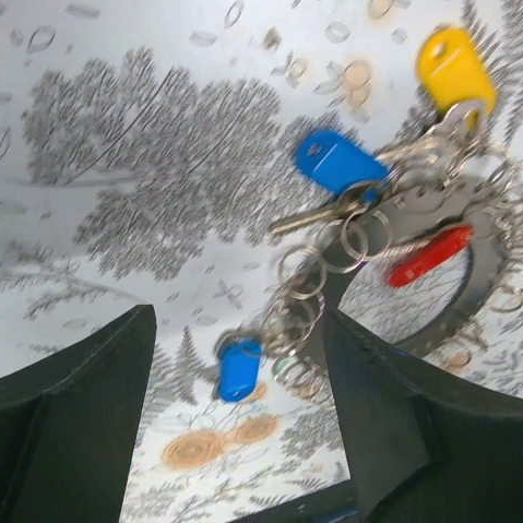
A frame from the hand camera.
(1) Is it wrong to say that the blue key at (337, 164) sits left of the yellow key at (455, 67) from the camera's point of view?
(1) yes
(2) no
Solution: 2
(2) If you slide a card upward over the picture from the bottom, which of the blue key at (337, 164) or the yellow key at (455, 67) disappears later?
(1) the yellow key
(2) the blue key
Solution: 1
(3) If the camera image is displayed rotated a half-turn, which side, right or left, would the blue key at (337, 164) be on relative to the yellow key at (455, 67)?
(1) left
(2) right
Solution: 2
